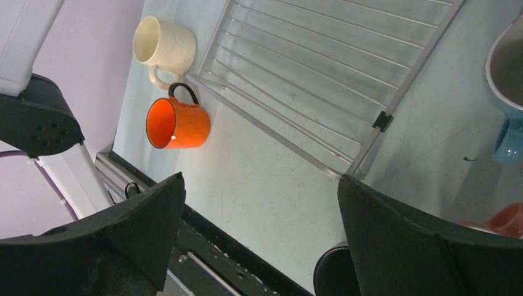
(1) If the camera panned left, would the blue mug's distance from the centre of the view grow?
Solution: Yes
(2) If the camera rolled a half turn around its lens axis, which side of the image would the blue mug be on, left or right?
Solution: Left
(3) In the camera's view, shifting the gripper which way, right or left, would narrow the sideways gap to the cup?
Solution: Left
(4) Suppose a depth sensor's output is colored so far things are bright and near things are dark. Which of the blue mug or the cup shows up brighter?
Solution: The cup
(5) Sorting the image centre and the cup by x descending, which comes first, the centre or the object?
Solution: The centre
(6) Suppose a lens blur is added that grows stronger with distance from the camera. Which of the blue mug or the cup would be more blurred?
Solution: The cup
